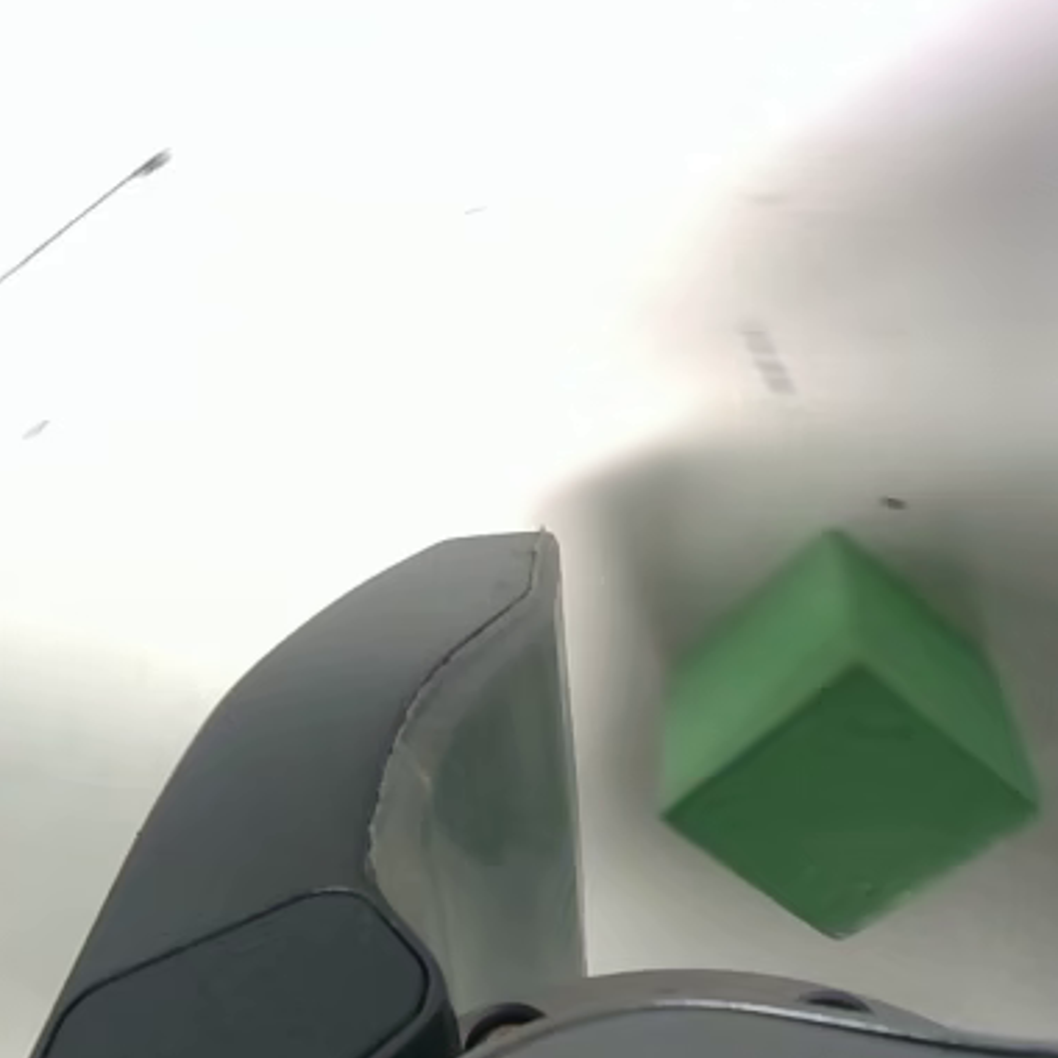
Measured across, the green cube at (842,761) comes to fifty-four millimetres.
